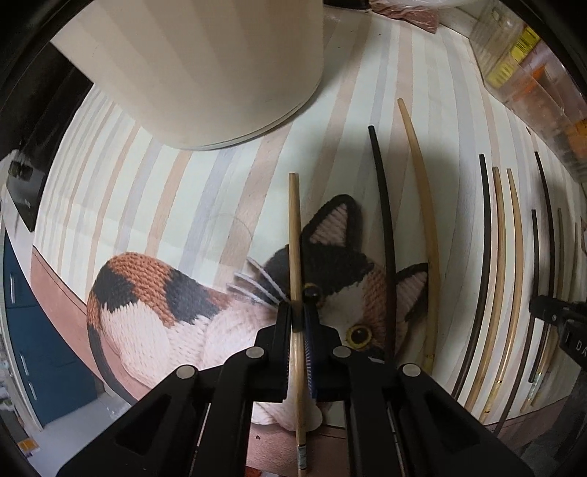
camera to the striped mat at (204, 191) distance pls
a: 23.2 cm
b: 13.7 cm
b

Depth estimate for point (189, 211), please.
a: 7.3 cm
b: 13.7 cm
b

Quick one: point (152, 99) or point (432, 146), which is farther out from the camera?
a: point (432, 146)
b: point (152, 99)
a

Which lies at the greater depth: point (152, 103) or point (129, 341)?
a: point (152, 103)
b: point (129, 341)
b

Is point (415, 235) less than 20 cm away from where the picture was taken?
a: Yes
b: No
a

How far is point (377, 293) from where the picture was taken?
a: 21.9 cm
b: 12.5 cm
b

